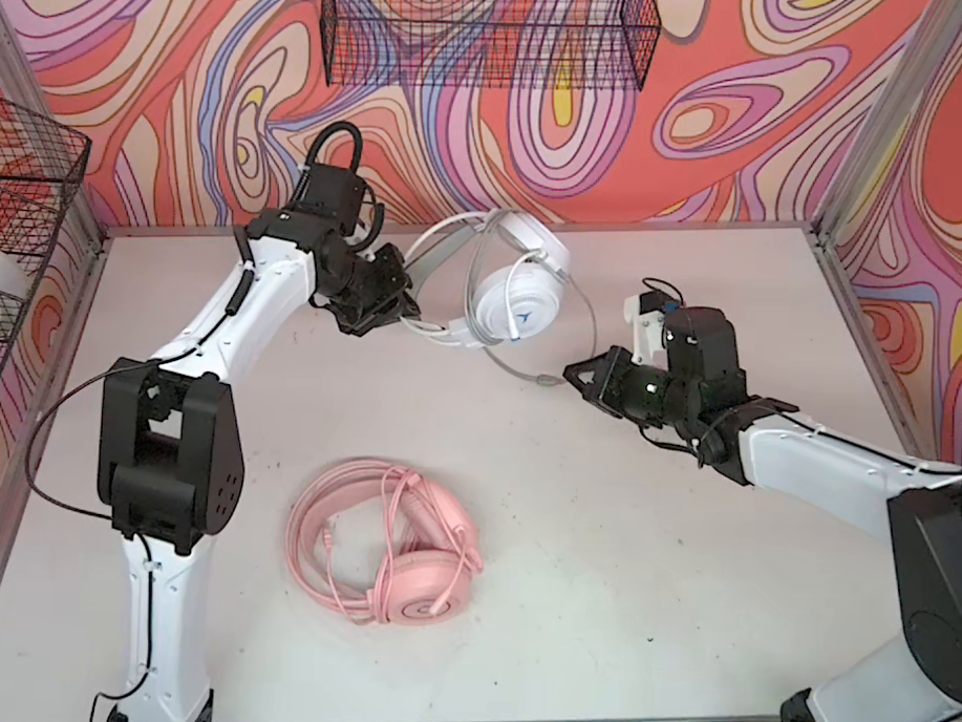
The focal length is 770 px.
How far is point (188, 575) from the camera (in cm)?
58.3
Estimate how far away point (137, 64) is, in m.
1.059
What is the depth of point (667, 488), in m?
0.957
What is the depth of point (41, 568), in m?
0.884
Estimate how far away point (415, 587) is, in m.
0.783
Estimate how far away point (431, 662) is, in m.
0.822
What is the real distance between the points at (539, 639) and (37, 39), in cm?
97.3
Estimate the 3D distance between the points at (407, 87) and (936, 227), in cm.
74.0
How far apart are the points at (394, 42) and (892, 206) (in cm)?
76.5
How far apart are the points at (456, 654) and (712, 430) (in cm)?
37.2
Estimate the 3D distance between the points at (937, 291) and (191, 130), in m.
1.063
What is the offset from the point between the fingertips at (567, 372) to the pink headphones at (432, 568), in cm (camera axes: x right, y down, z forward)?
-16.3, 19.1, -13.2
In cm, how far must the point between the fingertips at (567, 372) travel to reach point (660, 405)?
14.6
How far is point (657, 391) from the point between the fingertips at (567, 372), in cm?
14.9
